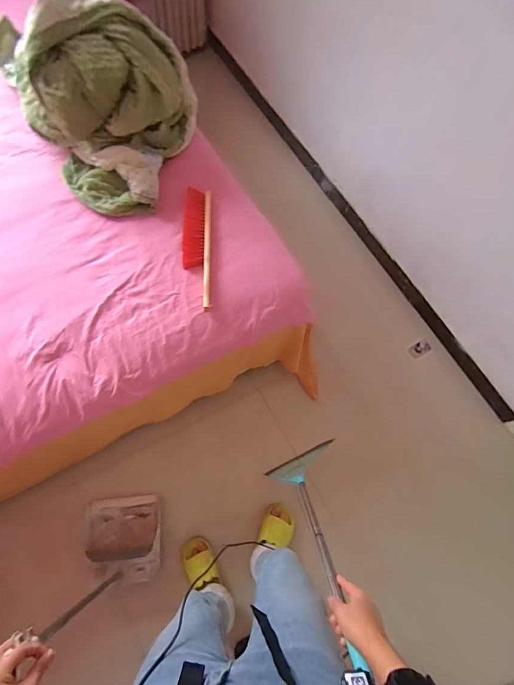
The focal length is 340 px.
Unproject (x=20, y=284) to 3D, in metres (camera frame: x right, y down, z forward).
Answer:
(-0.704, -0.168, 0.973)

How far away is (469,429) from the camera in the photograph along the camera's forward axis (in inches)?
59.04

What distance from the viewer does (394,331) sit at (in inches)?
66.73

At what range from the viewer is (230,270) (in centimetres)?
106.0

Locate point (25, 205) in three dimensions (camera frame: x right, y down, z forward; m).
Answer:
(-0.759, -0.440, 1.103)

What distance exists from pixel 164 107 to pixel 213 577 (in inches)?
58.87

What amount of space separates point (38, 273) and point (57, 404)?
412mm

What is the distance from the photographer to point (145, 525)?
1145 millimetres

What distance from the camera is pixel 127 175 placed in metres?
1.064

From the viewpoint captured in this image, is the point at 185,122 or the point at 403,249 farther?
the point at 403,249

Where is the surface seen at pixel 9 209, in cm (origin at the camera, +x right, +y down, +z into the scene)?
(-80.9, -42.5, 109.2)

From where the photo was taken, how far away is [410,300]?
5.399 feet

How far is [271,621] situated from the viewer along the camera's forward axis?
54.7 cm

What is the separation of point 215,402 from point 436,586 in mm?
1121

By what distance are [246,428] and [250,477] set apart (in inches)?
8.36

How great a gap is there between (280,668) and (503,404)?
141.1 cm

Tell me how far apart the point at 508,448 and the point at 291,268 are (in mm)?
1135

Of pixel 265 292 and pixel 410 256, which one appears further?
pixel 410 256

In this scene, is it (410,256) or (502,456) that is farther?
(410,256)

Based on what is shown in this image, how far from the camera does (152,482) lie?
1.369 metres

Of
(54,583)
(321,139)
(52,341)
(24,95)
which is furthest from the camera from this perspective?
(321,139)

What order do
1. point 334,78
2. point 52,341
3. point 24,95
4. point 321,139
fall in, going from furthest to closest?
1. point 321,139
2. point 334,78
3. point 24,95
4. point 52,341

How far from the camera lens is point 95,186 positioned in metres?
1.089
